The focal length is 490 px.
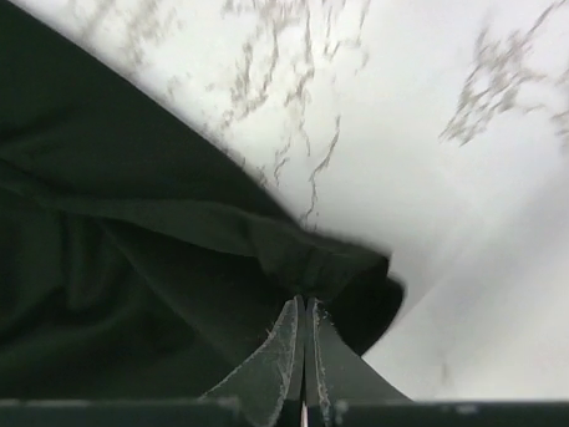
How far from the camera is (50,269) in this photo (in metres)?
0.223

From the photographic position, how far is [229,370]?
8.59 inches

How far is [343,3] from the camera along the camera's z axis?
0.213 m

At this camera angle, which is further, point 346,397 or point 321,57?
point 321,57

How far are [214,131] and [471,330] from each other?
0.477 feet

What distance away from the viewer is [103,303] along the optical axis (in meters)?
0.220

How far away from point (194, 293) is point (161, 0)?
0.419 ft

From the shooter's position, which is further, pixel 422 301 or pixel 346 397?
pixel 422 301

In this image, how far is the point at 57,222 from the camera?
0.224 meters

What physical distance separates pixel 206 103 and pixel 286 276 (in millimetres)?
84

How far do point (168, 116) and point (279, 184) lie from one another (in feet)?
0.184

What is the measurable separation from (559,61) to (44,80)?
222mm

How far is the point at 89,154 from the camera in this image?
21.7 cm

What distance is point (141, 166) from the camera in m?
0.215

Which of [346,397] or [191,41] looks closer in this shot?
[346,397]

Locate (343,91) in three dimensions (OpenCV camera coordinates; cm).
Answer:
(2.6, -5.3, 21.4)

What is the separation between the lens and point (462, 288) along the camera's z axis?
212 mm

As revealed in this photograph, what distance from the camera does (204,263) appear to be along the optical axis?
0.701ft

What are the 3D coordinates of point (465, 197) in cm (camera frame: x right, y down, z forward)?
(7.9, -0.7, 21.0)

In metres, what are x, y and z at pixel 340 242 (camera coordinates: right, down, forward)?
(0.025, 0.013, 0.215)

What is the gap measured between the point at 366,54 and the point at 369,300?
0.107 meters
